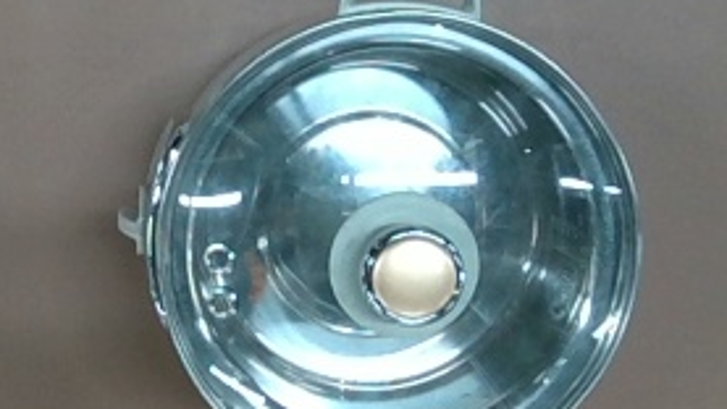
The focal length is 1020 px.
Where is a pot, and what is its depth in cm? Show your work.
Location: (384, 224)
Edges: (210, 400), (579, 93)
Size in the image = sqrt((579 - 210)^2 + (400 - 93)^2) = 480 px
Actual size ≈ 24.1 cm
Depth = focal length * actual size / size in the image = 1020 * 24.1 / 480 = 51.2 cm
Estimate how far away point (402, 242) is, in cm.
45.9
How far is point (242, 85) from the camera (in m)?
0.514
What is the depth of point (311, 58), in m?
0.519
